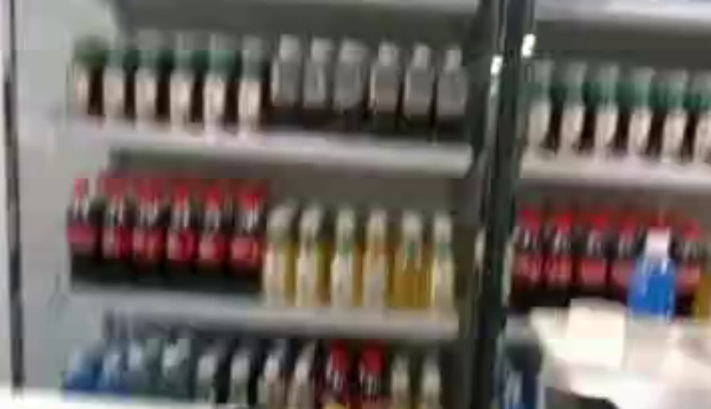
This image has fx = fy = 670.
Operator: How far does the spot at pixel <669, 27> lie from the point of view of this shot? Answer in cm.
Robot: The depth is 146.9 cm.
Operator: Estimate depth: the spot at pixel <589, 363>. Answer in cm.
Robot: It's 97.4 cm away.
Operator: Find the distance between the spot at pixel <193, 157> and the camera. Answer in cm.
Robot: It's about 173.9 cm away.
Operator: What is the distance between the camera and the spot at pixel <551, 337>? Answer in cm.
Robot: Looks like 110.6 cm.
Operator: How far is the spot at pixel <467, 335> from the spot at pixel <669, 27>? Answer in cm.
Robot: Best guess: 82.3 cm.
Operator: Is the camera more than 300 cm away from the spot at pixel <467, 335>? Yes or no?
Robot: no
